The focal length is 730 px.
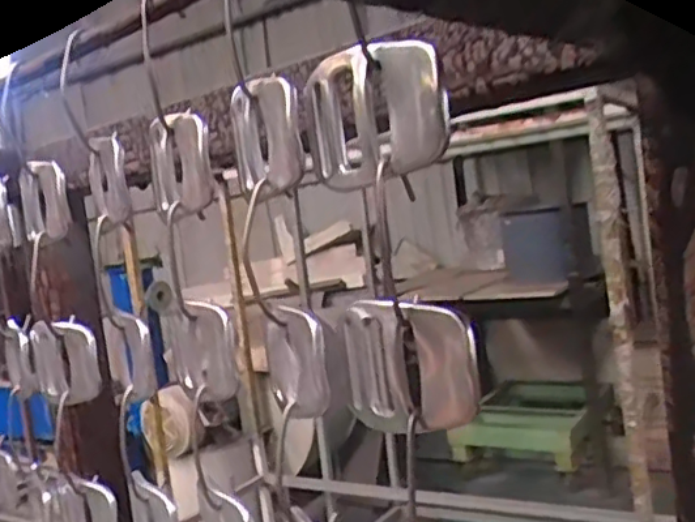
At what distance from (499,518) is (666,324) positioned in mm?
2613

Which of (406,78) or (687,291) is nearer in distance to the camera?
(406,78)

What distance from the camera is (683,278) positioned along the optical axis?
0.193 meters

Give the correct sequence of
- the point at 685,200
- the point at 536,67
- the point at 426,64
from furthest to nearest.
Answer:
1. the point at 536,67
2. the point at 685,200
3. the point at 426,64

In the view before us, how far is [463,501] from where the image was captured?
2.702 metres

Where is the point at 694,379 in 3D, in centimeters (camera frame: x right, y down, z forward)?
(9.2, 3.1, 19.5)

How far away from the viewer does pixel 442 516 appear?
2.795 metres

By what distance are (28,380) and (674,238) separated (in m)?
0.221

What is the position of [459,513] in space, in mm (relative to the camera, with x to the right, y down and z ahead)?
(419, 949, 2751)

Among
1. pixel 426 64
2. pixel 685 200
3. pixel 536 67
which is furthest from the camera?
pixel 536 67

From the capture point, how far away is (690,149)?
0.183 metres

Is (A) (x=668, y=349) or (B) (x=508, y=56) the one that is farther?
(B) (x=508, y=56)

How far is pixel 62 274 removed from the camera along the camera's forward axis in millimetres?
425

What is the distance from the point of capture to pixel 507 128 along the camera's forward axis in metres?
2.037

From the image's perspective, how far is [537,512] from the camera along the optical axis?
2463mm

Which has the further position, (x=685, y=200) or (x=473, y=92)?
(x=473, y=92)

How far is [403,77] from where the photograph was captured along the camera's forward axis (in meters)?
0.150

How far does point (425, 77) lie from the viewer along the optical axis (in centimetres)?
14.6

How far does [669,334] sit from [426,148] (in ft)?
0.312

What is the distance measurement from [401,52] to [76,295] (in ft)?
1.091

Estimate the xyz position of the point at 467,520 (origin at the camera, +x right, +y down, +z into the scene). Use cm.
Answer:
(45.3, 98.3, 277.9)

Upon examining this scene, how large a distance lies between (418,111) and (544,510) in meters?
2.485

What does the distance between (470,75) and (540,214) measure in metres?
2.767
